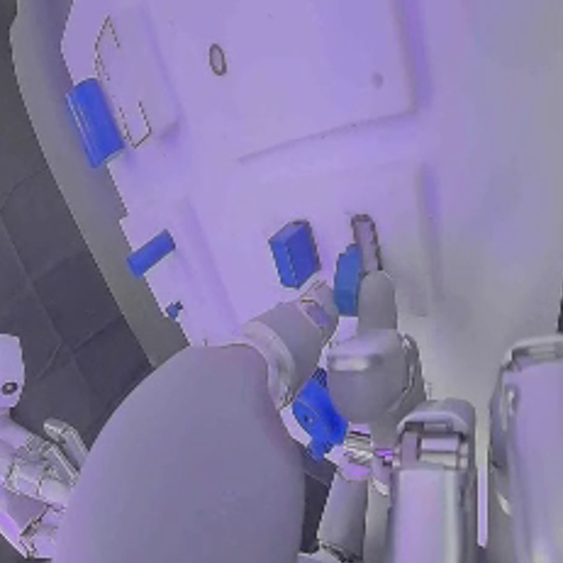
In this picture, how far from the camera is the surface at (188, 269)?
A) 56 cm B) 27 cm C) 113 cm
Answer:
B) 27 cm
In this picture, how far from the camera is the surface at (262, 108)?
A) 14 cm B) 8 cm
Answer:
A) 14 cm
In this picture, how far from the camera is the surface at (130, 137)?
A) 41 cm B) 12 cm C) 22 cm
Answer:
C) 22 cm
